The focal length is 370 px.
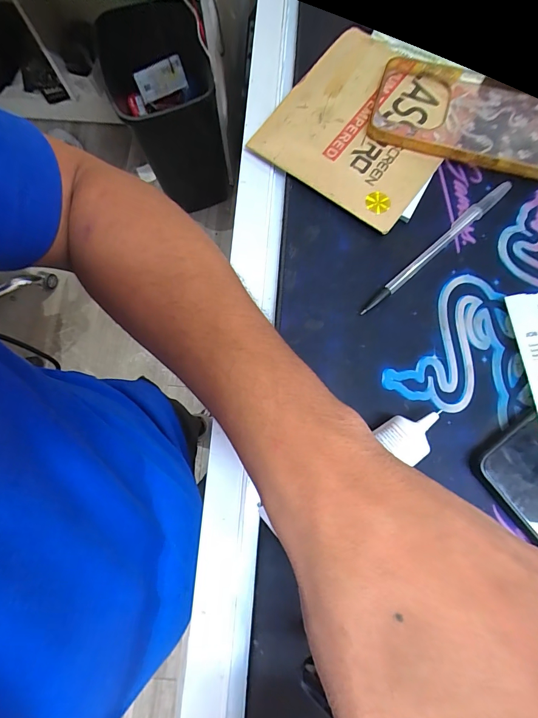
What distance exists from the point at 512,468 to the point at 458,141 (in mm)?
254

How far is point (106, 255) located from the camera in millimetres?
200

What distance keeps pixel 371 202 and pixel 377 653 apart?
0.917 ft

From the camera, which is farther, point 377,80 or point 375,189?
point 377,80

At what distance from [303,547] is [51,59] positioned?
4.712 ft

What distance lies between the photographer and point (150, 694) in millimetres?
1122

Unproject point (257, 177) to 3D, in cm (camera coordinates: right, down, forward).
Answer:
(-1.0, -14.9, 30.2)

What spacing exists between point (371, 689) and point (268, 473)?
0.228 feet

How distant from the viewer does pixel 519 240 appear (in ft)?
0.94

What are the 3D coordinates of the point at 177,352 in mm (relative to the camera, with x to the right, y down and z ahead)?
(-46, -3, 183)

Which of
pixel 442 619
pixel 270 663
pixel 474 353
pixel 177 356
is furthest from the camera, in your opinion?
pixel 474 353

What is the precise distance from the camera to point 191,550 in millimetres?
305

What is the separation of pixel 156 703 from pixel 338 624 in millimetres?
1440

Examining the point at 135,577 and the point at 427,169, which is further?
the point at 427,169

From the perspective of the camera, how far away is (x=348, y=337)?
0.27 meters

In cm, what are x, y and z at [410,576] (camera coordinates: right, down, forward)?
(4.4, 6.7, 11.4)

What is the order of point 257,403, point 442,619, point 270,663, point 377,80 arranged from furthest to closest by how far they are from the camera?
point 377,80, point 270,663, point 257,403, point 442,619

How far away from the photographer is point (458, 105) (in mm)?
304

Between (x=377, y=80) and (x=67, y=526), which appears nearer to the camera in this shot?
(x=67, y=526)

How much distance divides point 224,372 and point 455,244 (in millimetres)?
229

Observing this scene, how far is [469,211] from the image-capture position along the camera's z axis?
0.948 feet

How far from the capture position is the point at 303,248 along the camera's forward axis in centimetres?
28.8

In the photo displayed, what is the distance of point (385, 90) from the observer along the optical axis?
0.31 m
